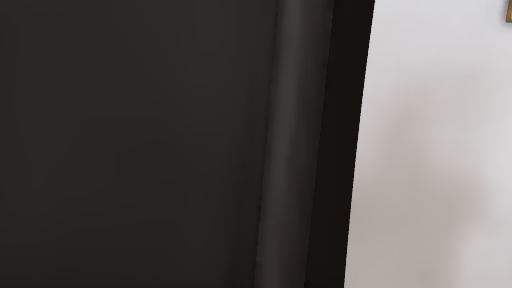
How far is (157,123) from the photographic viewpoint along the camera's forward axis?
0.299 m

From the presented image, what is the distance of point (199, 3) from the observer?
1.197 ft

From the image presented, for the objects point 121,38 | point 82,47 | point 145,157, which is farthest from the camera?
point 145,157

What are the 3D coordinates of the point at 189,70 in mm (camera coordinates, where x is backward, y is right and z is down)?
(-357, -59, -65)

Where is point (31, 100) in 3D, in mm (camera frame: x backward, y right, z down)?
(-167, -93, -18)

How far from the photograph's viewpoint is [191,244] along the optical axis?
42.0 cm

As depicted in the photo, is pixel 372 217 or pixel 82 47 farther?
pixel 372 217

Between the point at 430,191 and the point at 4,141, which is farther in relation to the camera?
the point at 430,191

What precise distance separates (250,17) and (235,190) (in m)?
0.261

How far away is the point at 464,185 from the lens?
2.885ft

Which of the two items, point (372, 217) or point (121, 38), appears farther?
point (372, 217)

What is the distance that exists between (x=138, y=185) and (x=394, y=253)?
78.8 centimetres

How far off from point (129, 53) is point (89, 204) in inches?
3.64

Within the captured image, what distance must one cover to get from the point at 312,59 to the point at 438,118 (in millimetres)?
298

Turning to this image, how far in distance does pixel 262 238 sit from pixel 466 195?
465 millimetres

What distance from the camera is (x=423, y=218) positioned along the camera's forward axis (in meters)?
0.903

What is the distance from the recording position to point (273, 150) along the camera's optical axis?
3.078 ft

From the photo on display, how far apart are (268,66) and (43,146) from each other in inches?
27.28

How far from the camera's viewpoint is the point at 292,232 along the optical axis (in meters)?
0.956

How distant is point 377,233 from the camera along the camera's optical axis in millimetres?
924

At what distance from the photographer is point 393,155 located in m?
0.895

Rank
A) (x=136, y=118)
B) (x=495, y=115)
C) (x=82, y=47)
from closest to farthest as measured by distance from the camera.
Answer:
(x=82, y=47) < (x=136, y=118) < (x=495, y=115)

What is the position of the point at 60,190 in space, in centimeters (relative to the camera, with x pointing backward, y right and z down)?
(-19.3, -9.3, 2.2)
